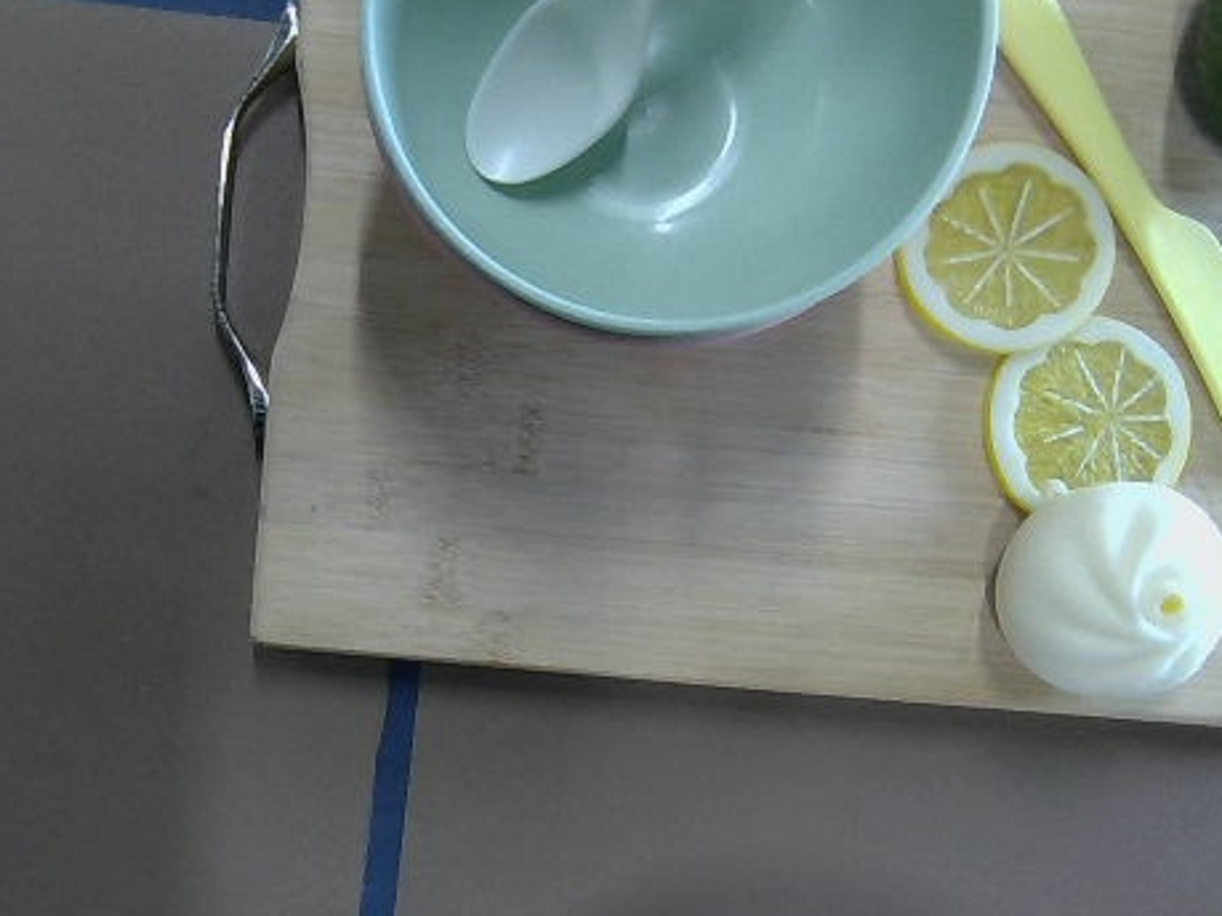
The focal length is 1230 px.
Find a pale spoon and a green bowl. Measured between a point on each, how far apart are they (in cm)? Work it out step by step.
Pale spoon: at (587, 65), depth ~ 29.9 cm
Green bowl: at (863, 187), depth ~ 28.3 cm
Difference in the image plane ~ 7.1 cm
Depth difference = 29.9 - 28.3 = 1.6 cm
Straight-line distance = sqrt(difference in the image plane**2 + depth difference**2) = sqrt(7.1**2 + 1.6**2) = 7.3 cm
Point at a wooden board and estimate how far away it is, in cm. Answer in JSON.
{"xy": [653, 533], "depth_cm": 34.0}
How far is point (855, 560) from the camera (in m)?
0.34
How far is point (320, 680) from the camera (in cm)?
34.6
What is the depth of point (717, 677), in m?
0.34
